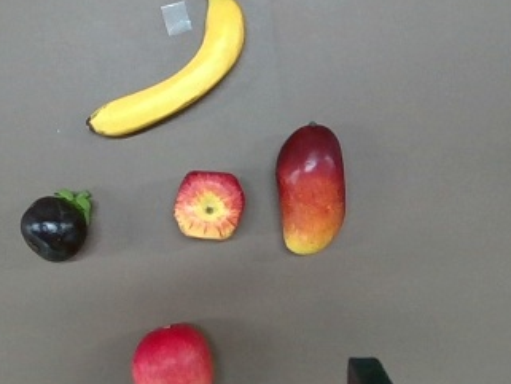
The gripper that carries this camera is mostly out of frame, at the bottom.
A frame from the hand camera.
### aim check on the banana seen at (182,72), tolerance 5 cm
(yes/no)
no

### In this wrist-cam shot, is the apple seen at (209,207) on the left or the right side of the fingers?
right

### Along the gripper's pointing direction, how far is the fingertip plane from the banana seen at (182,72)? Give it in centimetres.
42.4

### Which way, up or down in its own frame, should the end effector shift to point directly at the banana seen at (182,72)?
up

